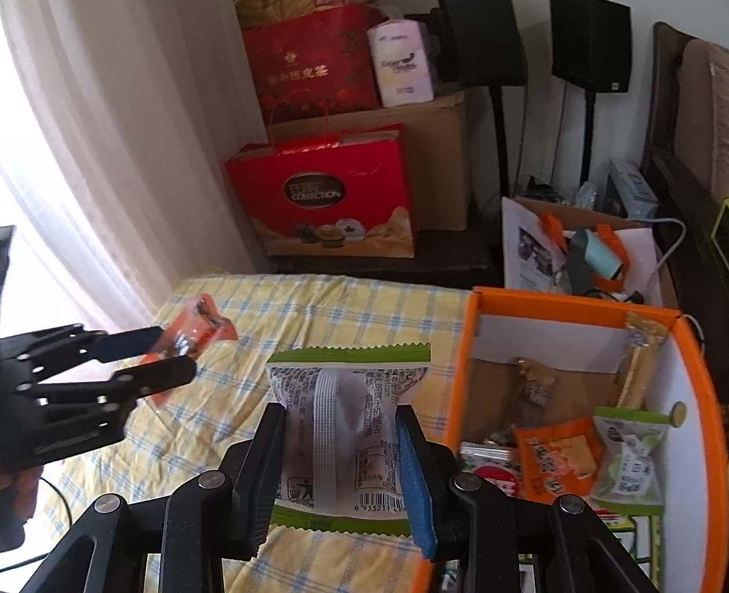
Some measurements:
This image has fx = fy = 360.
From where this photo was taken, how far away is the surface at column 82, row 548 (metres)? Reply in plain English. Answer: From where the picture was taken, the surface at column 82, row 548 is about 0.040 m away.
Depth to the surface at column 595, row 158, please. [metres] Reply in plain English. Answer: The surface at column 595, row 158 lies at roughly 0.788 m from the camera.
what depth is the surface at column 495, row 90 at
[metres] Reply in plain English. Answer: The range from the camera to the surface at column 495, row 90 is 0.618 m.
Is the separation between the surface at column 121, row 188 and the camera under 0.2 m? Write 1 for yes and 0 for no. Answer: 0
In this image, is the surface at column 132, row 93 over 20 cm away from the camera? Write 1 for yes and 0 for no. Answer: 1
